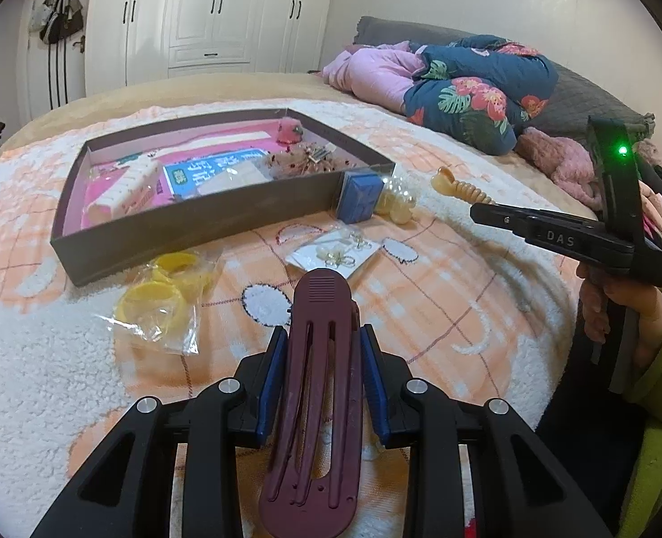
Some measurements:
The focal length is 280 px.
The surface at (349,32) is at a depth of 1921 mm.
Seen from the camera, the surface at (194,364) lies at a depth of 112 mm.
The surface at (179,229) lies at a distance from the surface at (302,225) of about 96 mm.
Between the surface at (261,495) and the surface at (302,225), the lens is nearest to the surface at (261,495).
The surface at (358,73) is at a depth of 810 mm.
